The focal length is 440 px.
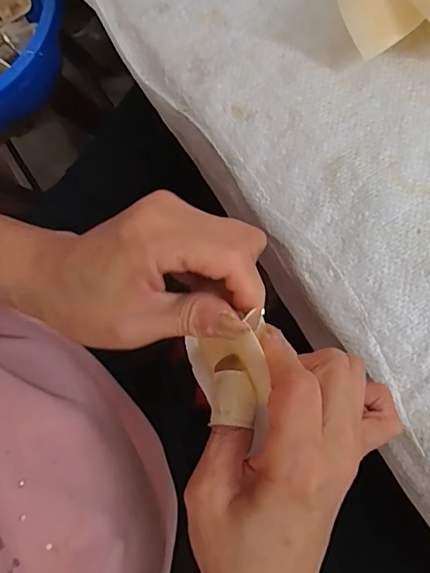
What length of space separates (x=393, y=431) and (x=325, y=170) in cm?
15.2

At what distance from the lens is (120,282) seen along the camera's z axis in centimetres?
19.3

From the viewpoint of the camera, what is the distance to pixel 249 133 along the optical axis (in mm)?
268

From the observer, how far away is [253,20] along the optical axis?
0.882ft

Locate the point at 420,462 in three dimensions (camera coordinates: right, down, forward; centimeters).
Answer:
(12.1, 9.5, 25.1)

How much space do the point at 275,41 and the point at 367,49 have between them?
65mm

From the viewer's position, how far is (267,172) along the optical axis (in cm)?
26.6

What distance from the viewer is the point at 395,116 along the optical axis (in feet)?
0.817

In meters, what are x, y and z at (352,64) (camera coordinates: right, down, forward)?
(0.093, -0.148, 0.255)

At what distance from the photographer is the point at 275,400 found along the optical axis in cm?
18.2

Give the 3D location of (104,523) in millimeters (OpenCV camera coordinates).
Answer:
(-49, 114, 261)

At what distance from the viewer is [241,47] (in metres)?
0.270

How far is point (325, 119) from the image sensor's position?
0.259m

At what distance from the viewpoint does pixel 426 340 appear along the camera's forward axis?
0.798 feet

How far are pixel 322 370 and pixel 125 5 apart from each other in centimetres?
27.1
